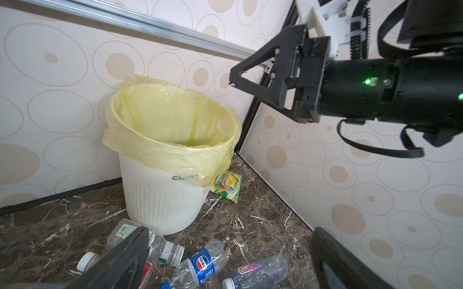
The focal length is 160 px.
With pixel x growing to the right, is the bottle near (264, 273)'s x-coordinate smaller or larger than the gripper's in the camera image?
Larger

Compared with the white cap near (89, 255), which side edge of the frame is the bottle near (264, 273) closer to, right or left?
Right

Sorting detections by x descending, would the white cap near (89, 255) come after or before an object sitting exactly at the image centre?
After

